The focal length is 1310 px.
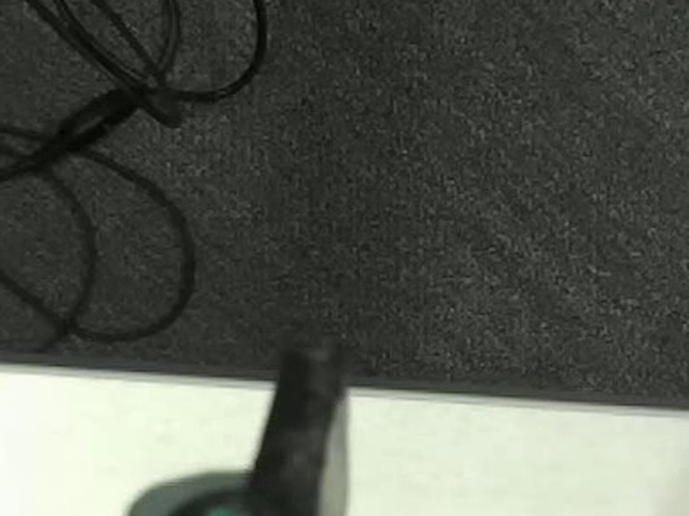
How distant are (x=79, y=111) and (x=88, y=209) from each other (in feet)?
0.298

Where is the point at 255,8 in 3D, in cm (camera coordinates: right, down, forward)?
(-8.0, -23.0, 120.2)

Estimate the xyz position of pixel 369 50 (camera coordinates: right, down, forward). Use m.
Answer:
(0.024, -0.191, 1.198)

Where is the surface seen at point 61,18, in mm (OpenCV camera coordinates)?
(-258, -220, 1214)

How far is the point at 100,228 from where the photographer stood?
122.3cm

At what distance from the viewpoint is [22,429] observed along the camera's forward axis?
48.4 cm

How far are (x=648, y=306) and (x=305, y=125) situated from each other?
1.188 feet

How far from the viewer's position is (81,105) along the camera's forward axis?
1.221m

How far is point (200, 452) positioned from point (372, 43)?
76.5 cm

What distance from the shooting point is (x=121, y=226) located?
4.008 feet

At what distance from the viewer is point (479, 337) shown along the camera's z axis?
1215 mm

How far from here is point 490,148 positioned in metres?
1.200

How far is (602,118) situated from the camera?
1.195m

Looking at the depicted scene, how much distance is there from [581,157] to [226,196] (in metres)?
0.330

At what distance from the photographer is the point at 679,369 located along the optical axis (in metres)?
1.211

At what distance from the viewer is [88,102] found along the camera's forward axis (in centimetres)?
122.0
